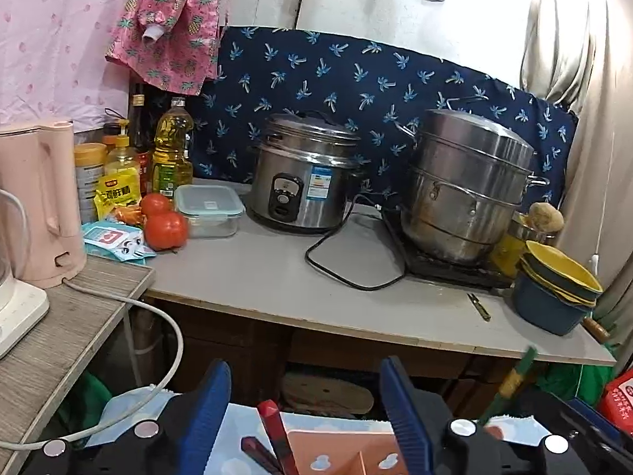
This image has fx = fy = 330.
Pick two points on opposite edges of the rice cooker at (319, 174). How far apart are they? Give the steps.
True span: about 24.0 cm
Opposite edges: (257, 164), (356, 180)
Apparent span = sqrt((356 - 257)^2 + (180 - 164)^2) = 100 px
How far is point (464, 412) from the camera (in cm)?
81.2
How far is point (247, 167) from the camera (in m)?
1.039
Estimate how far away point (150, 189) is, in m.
0.780
